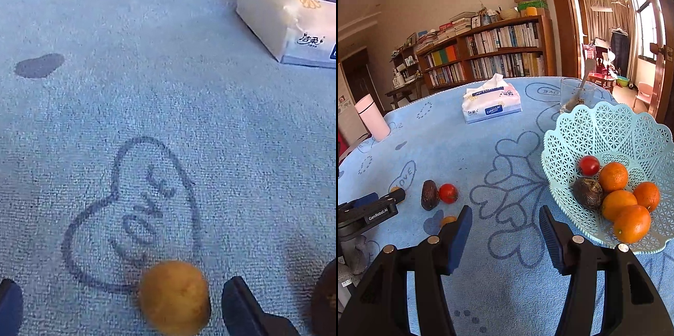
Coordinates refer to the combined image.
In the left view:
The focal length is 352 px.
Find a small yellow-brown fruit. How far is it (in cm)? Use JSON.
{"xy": [175, 299], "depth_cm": 11.0}
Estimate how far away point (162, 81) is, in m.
0.21
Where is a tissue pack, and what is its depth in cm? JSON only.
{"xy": [314, 15], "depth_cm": 21.5}
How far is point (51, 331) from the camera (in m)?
0.12
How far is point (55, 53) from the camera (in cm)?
22.5
